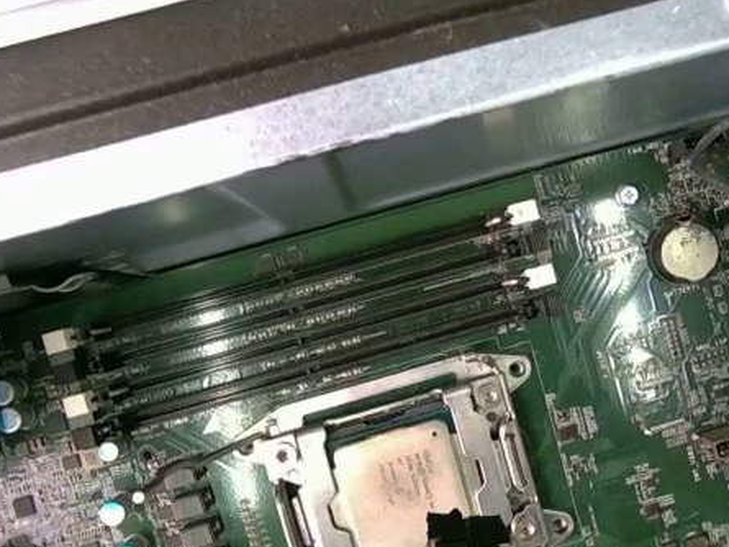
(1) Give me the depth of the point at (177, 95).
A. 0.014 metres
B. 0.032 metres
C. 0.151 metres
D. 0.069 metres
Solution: D.
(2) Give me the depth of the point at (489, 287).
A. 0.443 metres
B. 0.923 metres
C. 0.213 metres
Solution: C.
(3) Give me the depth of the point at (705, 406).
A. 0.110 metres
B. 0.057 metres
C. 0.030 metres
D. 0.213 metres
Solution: D.
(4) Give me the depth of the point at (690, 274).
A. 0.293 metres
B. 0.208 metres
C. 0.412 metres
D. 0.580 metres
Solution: B.
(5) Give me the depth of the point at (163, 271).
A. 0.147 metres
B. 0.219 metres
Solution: B.
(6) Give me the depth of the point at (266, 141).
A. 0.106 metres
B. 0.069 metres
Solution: B.
